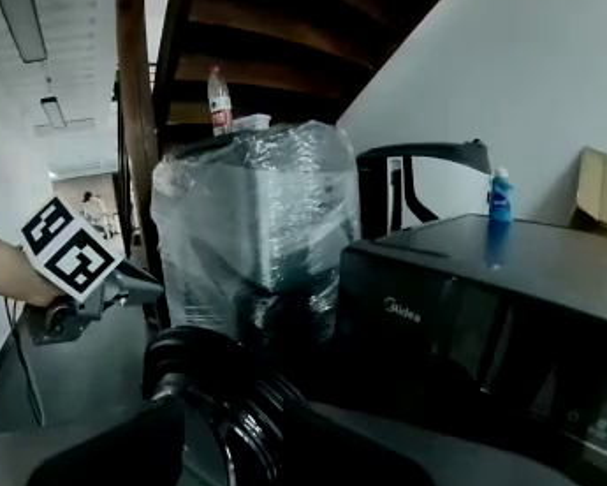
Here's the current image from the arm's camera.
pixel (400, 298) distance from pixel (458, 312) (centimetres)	6.6
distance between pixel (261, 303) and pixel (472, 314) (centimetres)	51.9
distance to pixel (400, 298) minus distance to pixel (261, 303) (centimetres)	-37.3
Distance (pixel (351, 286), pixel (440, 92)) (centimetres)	156.0
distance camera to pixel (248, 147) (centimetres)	59.6
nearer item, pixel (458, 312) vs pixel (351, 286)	pixel (458, 312)
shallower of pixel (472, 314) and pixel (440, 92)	pixel (472, 314)
